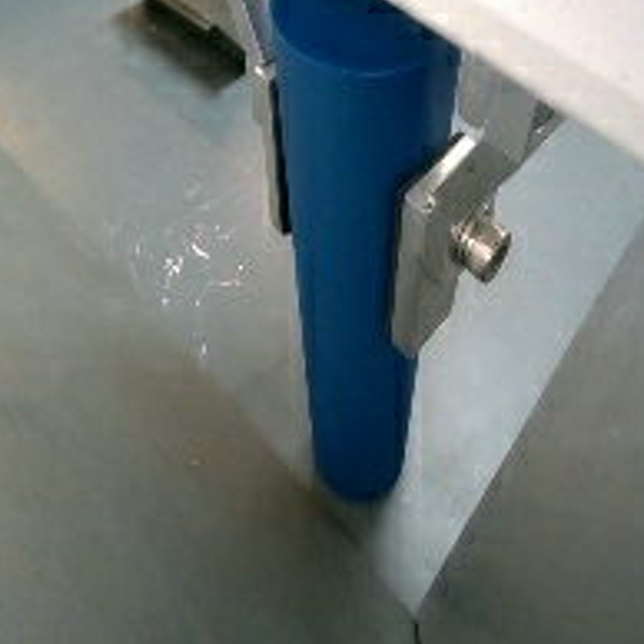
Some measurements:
Prompt: What's farther from the viewpoint: the surface at [58, 31] or the surface at [409, 383]?
Response: surface at [58, 31]

Prompt: Estimate depth: the surface at [81, 366]. In mm, please. Number only.
Response: 191

Prompt: Tell me whether the surface at [542, 210] is closer to the camera than the surface at [224, 529].
Response: No.

Prompt: Work out how far the surface at [370, 429] is from the camera's viewpoint. In mm, please. Number only.
Response: 174

Prompt: distance from camera to the surface at [446, 174], in mm? Number only.
Response: 108

Prompt: how far the surface at [542, 210] from the surface at [58, 31]
In mm, please. Number only.
Response: 360

Prompt: From the surface at [81, 366], how far is the surface at [446, 174], in mm? Number only.
Response: 146

